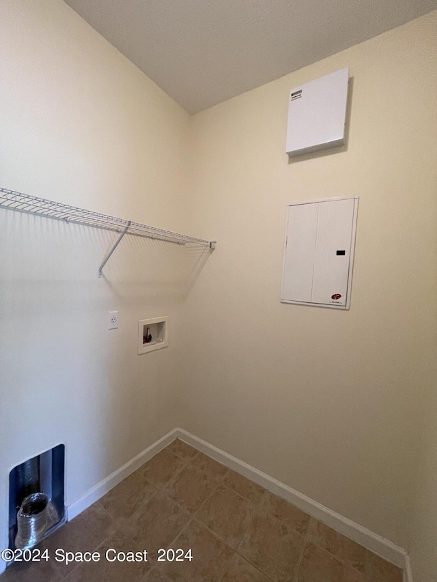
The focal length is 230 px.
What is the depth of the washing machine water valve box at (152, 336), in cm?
173.6
